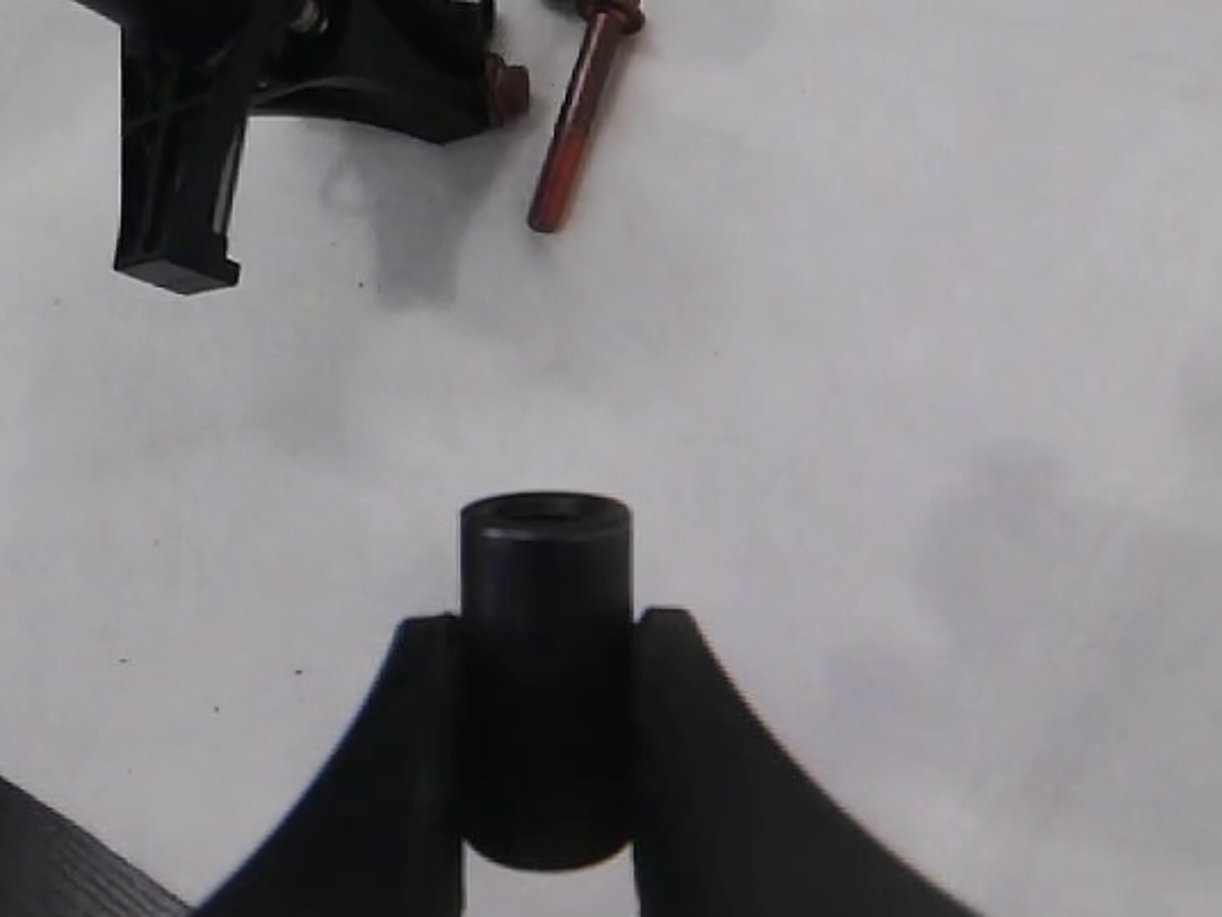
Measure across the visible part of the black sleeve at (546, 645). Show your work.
True span: about 3.5 cm
Endpoints: (546, 493), (546, 870)
Span in the image = 870 - 493 = 377 px
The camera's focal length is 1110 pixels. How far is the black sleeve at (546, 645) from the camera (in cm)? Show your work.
Depth = focal length * true span / span in the image = 1110 * 3.5 / 377 = 10.3 cm
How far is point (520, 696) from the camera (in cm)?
10.3
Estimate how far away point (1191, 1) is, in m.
0.305
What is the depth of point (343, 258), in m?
0.330
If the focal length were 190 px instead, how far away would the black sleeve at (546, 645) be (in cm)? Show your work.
Depth = focal length * true span / span in the image = 190 * 3.5 / 377 = 1.8 cm
